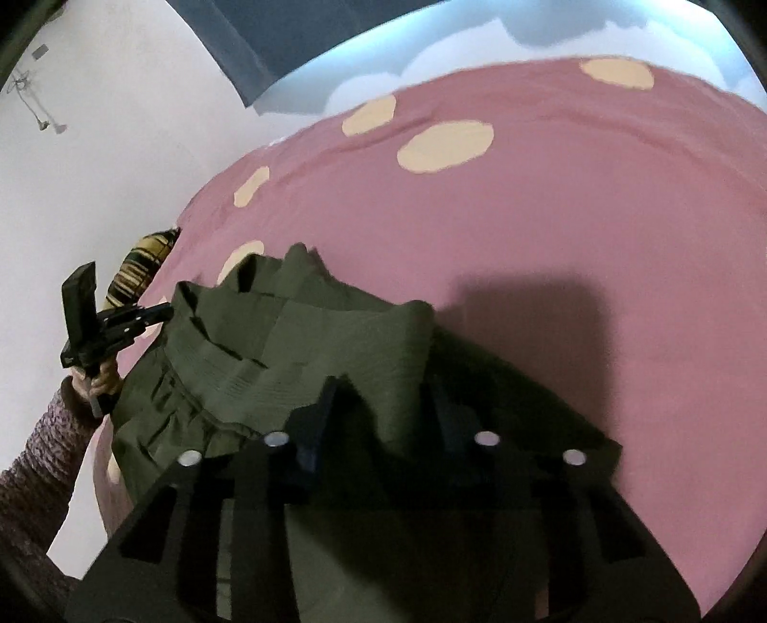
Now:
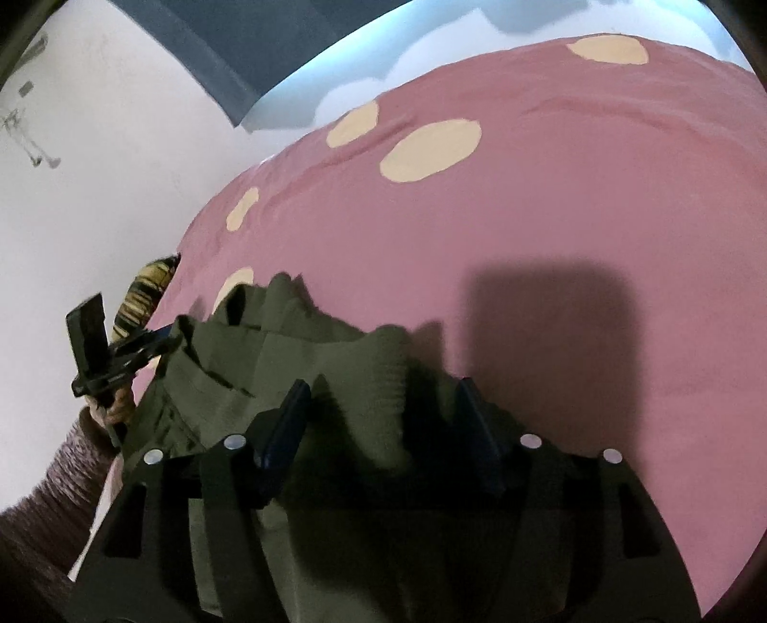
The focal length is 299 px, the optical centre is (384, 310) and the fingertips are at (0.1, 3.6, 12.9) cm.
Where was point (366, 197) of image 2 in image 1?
[383, 182]
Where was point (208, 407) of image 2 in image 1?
[215, 375]
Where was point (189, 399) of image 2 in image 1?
[192, 367]
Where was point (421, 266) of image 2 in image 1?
[437, 246]
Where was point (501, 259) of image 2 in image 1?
[511, 245]
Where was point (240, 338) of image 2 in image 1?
[252, 305]
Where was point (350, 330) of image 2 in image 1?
[366, 298]
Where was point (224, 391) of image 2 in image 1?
[233, 361]
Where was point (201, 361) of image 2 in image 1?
[207, 329]
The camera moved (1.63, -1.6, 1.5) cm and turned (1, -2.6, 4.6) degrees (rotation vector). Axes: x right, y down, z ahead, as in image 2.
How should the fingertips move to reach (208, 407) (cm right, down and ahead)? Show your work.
Match in image 1: (215, 375)
Lens distortion: too large to triangulate
Depth ~ 19.9 cm
Right of the camera ~ -14.0 cm
Down from the camera ~ 7.7 cm
Offset = (right, down, depth) - fingertips = (-14.0, 7.7, 19.9) - (0.1, 3.6, 12.9) = (-14.1, 4.1, 7.0) cm
Between the fingers? no
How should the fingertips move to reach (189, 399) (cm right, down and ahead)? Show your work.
Match in image 1: (192, 367)
Lens distortion: too large to triangulate
Depth ~ 21.9 cm
Right of the camera ~ -17.6 cm
Down from the camera ~ 8.0 cm
Offset = (right, down, depth) - fingertips = (-17.6, 8.0, 21.9) - (0.1, 3.6, 12.9) = (-17.7, 4.4, 9.0) cm
Between the fingers? no
